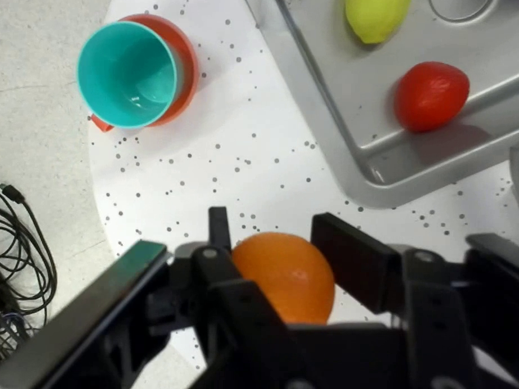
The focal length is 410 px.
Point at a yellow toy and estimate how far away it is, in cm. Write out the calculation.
Pixel: (378, 10)
Endpoints: (345, 14), (406, 14)
Size in the image = 406 - 345 = 61 px
Real size ≈ 3.7 cm
Distance from the camera = focal length · real size / size in the image = 410 · 3.7 / 61 = 24.9 cm
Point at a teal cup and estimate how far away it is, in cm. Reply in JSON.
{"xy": [128, 75], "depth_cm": 24.3}
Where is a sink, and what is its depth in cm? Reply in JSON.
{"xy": [339, 170], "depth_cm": 24.9}
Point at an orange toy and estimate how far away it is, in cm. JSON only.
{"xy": [288, 279], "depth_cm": 13.2}
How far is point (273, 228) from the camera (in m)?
0.28
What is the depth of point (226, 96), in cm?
25.9
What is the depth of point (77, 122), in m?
0.88
